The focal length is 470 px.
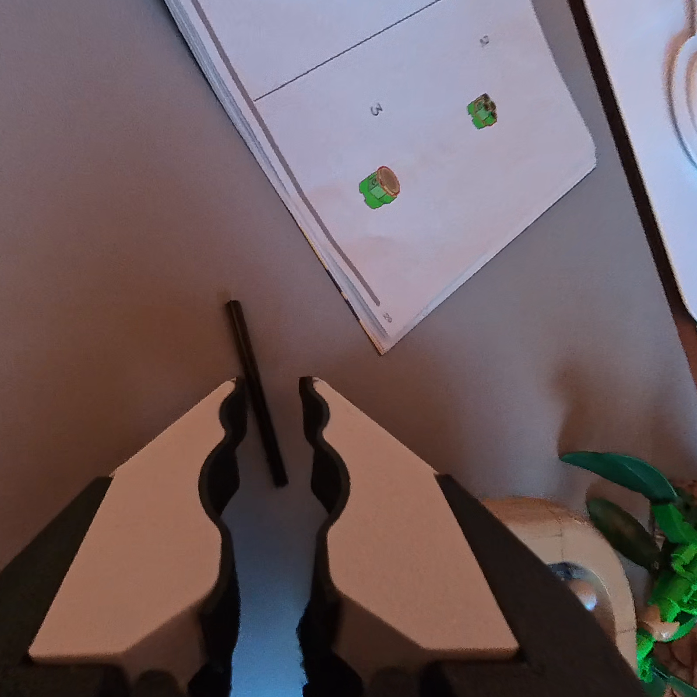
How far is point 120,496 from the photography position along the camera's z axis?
8.1 centimetres

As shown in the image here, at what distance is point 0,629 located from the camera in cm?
5.4

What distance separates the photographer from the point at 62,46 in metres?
0.144

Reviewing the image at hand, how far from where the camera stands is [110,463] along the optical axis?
4.93 inches

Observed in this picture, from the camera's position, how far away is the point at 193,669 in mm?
63

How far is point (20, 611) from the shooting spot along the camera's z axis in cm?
5.7

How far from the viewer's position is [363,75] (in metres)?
0.203

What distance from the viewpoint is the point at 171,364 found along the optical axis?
0.141m

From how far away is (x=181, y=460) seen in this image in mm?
93

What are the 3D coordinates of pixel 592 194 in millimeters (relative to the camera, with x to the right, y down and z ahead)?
(119, -72, 278)
